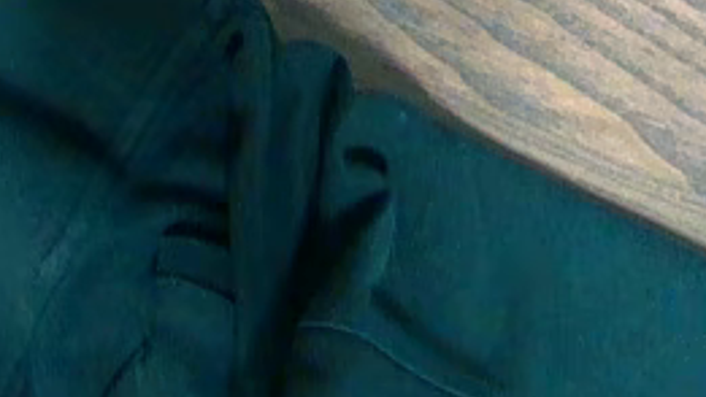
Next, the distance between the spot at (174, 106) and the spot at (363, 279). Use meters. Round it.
around 0.08 meters
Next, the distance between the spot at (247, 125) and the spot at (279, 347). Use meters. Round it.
around 0.07 meters
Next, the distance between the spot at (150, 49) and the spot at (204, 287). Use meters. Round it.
around 0.07 meters
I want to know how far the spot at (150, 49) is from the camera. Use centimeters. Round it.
around 25 centimeters
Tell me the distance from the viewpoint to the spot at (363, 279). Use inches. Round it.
around 11 inches
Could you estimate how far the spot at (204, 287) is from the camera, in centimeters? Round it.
around 25 centimeters
